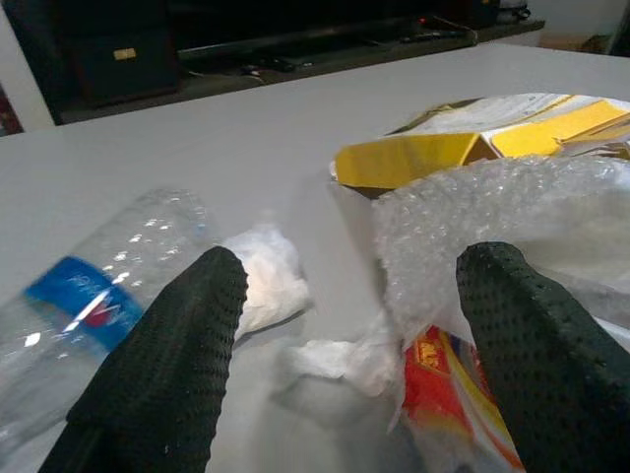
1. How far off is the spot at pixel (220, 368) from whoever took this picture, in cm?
~8.1 centimeters
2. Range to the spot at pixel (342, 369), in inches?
~7.5 inches
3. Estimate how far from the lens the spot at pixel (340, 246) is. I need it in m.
~0.280 meters
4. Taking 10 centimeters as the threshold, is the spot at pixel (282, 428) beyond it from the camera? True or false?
true
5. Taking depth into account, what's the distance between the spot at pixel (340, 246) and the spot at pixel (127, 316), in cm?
~14.6 centimeters
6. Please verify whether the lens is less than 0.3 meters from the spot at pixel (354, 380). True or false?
true
